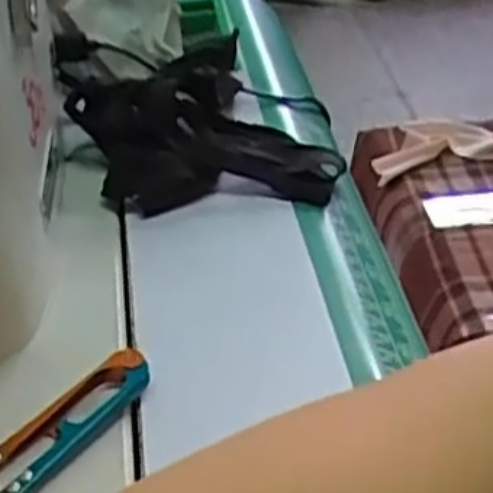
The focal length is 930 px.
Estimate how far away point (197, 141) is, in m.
0.435
